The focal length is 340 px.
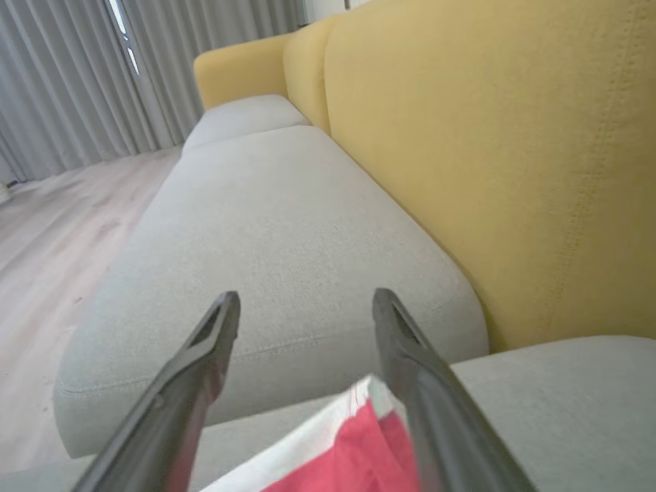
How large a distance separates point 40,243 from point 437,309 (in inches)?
77.99

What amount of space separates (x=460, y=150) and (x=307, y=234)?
0.768ft

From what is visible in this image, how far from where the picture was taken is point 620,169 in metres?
0.299

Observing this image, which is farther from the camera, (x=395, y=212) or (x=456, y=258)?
(x=395, y=212)

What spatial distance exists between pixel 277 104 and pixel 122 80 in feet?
6.180

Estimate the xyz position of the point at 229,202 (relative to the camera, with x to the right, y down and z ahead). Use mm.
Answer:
(-191, -84, 652)

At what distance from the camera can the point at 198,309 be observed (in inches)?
15.89

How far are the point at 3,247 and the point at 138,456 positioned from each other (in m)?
2.291

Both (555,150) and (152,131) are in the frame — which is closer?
(555,150)

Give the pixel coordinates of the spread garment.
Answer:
(342, 452)

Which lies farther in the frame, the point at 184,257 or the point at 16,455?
the point at 16,455

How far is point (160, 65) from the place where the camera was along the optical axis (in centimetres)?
280.3

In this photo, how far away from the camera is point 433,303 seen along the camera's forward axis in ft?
1.339

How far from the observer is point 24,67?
257.6 cm

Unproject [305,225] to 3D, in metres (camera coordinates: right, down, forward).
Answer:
(-0.036, -0.032, 0.537)

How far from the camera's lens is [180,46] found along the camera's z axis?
2772mm

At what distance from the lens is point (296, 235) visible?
0.512 meters

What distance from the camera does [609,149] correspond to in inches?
11.61
